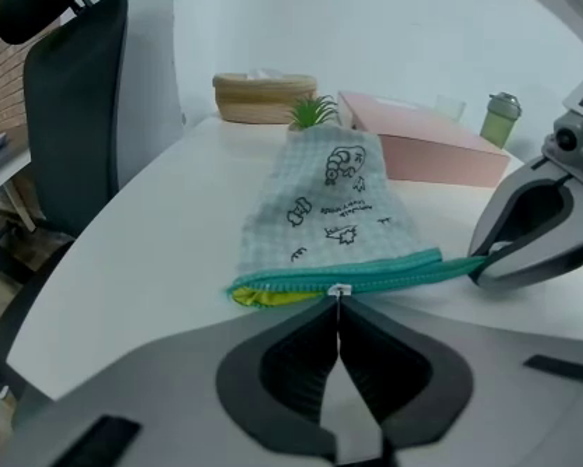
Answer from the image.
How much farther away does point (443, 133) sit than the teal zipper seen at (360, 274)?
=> 3.8 inches
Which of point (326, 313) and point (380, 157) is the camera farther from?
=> point (380, 157)
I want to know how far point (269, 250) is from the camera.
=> 5.9 inches
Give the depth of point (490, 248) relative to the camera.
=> 4.2 inches
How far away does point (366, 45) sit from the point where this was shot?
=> 16.3 inches
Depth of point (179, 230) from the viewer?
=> 7.2 inches
